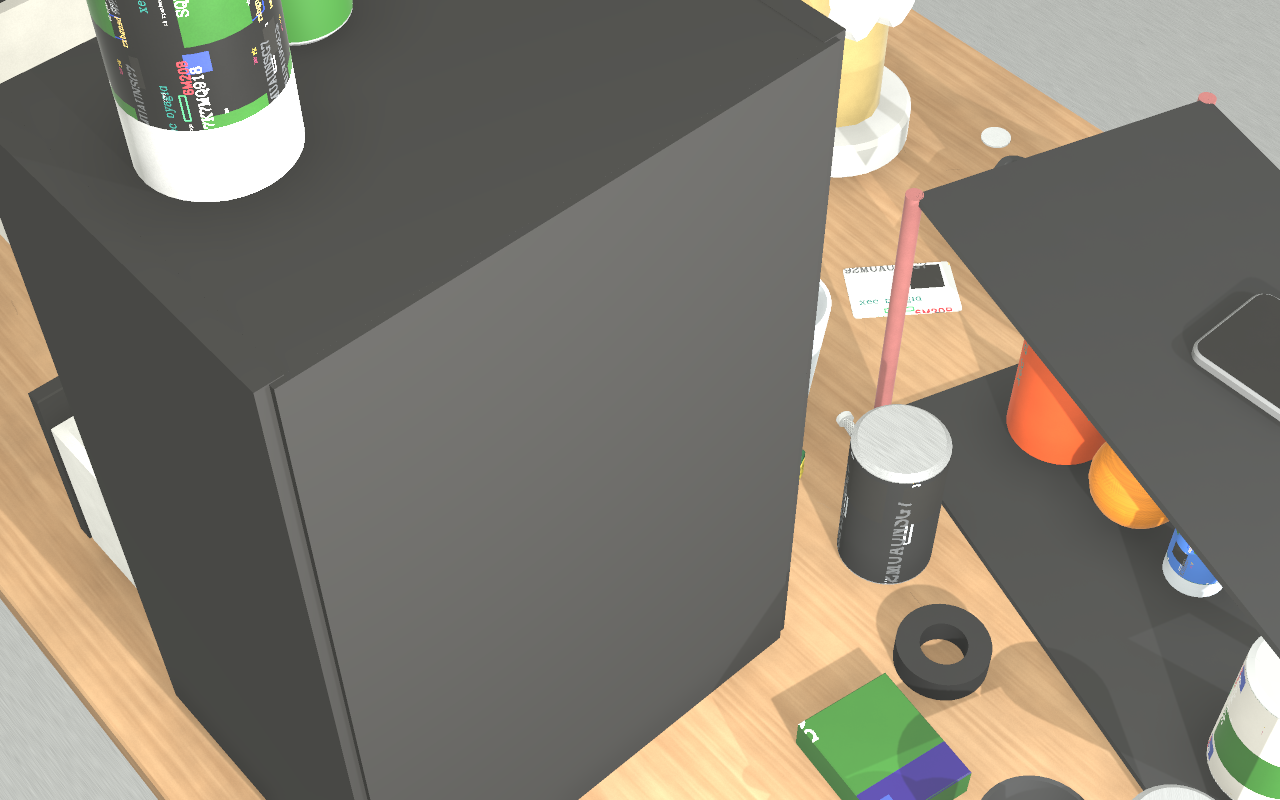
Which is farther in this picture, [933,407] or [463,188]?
[933,407]

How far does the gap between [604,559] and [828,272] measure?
53.2 cm

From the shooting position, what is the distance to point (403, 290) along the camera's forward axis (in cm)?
75.5

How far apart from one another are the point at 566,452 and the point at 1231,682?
1.805ft

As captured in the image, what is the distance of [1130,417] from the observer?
107.4 cm

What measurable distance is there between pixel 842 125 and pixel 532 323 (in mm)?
764

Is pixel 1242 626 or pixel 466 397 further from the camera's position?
pixel 1242 626

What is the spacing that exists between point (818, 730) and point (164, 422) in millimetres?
501

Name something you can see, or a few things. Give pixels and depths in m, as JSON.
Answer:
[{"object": "box", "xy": [881, 748], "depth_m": 1.161}, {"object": "coin", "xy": [995, 137], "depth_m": 1.567}]

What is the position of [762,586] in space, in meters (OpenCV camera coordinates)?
(0.078, 0.118, 1.172)

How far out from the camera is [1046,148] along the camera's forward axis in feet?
5.121

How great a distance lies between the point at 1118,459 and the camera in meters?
1.261

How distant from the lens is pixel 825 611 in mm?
1258

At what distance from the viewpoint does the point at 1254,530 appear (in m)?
1.021

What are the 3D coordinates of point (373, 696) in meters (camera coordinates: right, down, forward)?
(-0.132, 0.147, 0.912)

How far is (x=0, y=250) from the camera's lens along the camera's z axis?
4.871 ft

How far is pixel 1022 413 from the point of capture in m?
1.314

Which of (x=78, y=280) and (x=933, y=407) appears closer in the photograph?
(x=78, y=280)
